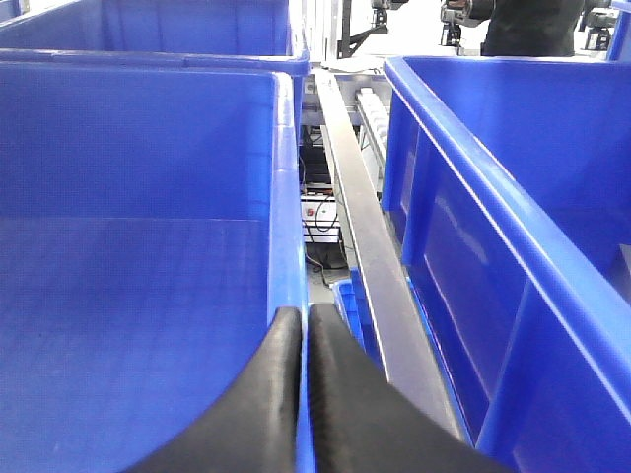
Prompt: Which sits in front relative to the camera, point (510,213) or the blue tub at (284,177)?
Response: Point (510,213) is nearer the lens.

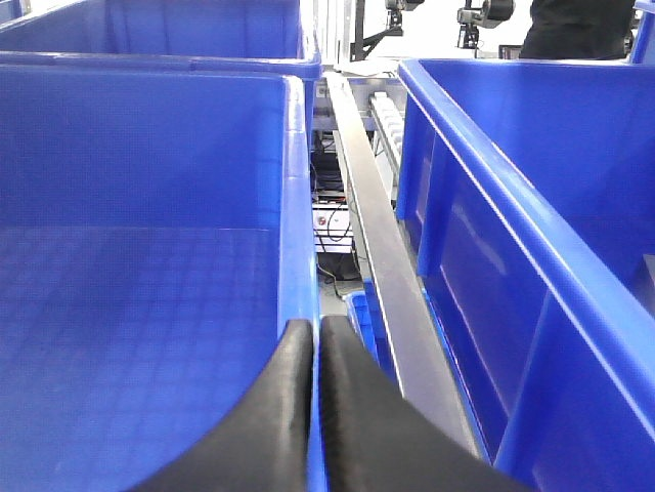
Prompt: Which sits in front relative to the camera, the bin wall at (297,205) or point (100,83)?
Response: The bin wall at (297,205) is nearer the lens.

